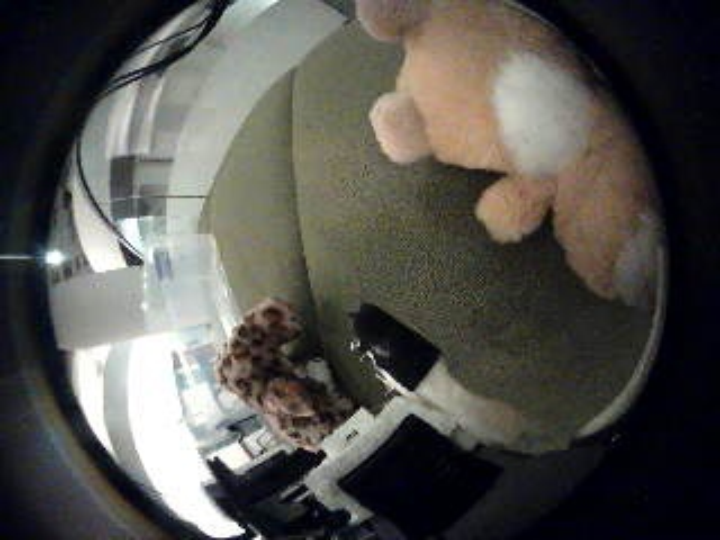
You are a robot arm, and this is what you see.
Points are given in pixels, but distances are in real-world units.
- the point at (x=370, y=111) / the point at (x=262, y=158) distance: 7.2 inches.
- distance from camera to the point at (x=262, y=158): 8.0 inches.
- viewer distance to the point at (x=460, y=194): 3.3 inches.
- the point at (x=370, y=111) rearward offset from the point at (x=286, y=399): 0.9 inches.
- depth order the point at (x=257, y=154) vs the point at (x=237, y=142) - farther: The point at (x=237, y=142).
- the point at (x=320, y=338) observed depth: 6.6 inches.
